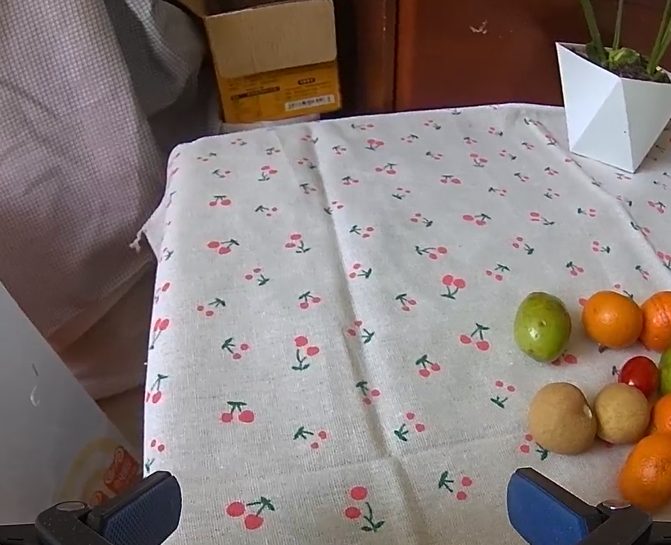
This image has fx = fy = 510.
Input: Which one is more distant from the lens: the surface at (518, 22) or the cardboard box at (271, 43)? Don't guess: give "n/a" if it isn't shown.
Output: The cardboard box at (271, 43) is the farther one.
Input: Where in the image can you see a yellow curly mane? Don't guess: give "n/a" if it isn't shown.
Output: n/a
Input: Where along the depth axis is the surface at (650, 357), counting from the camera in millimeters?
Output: Around 219 mm.
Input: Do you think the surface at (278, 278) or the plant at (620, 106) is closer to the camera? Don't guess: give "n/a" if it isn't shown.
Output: The surface at (278, 278) is closest.
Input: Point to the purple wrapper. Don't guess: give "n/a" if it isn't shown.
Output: n/a
